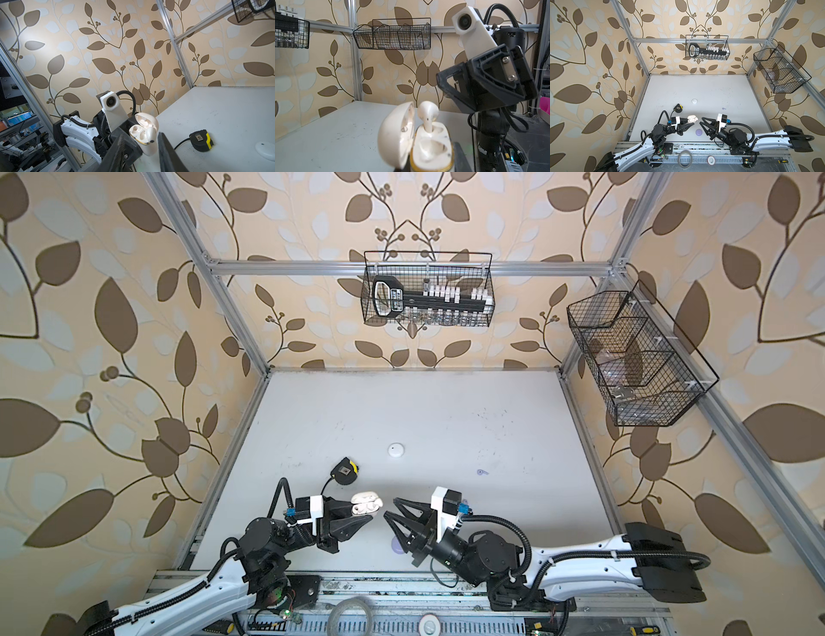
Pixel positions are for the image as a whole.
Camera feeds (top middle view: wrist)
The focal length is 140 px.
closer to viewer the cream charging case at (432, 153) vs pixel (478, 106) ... cream charging case at (432, 153)
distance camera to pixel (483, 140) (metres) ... 0.40
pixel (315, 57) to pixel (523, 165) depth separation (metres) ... 0.35
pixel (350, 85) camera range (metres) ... 0.94
